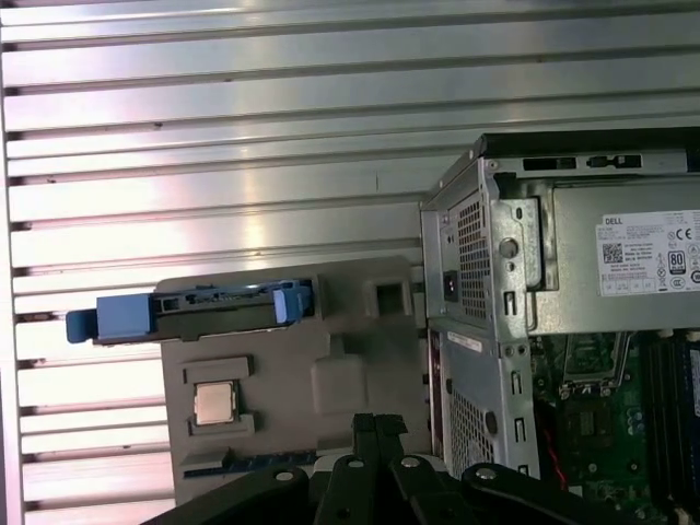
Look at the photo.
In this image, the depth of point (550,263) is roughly 8.5 in.
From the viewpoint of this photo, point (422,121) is 15.2 in away.
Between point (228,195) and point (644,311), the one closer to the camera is point (644,311).
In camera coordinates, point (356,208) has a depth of 15.0 in.
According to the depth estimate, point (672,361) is 14.1 in from the camera.
